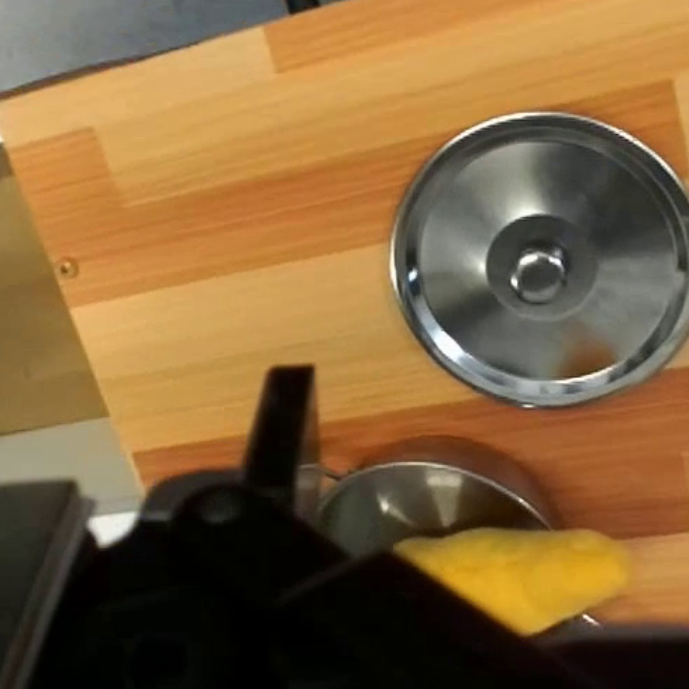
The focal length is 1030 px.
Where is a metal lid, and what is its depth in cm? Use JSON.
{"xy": [548, 259], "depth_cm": 32.1}
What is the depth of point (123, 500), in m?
0.419
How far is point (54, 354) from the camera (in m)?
0.500
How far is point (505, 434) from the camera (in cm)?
34.8
